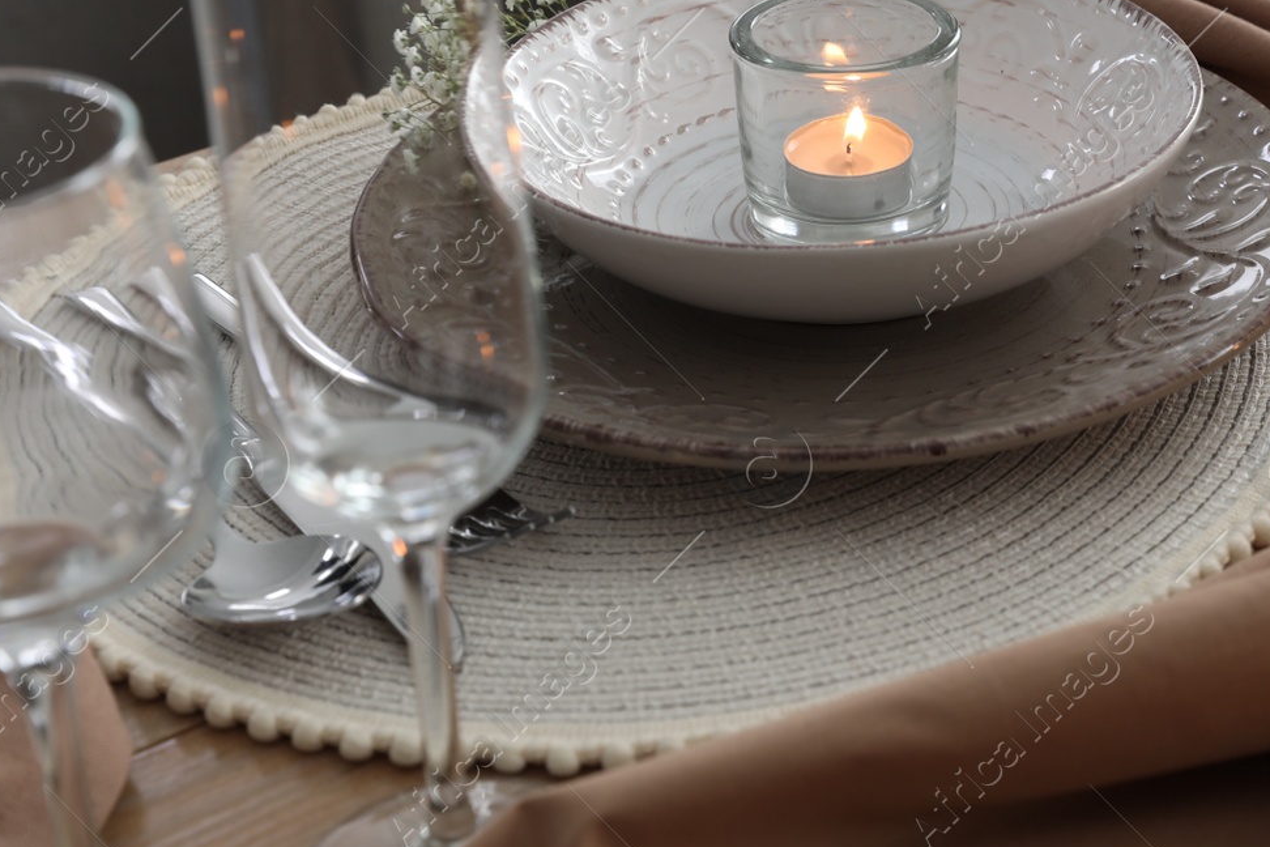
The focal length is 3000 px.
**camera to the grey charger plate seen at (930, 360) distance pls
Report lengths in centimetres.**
84

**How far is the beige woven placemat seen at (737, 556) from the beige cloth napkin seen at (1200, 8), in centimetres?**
31

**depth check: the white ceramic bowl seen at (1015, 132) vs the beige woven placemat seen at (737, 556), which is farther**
white ceramic bowl

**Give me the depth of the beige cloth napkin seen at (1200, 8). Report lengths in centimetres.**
101

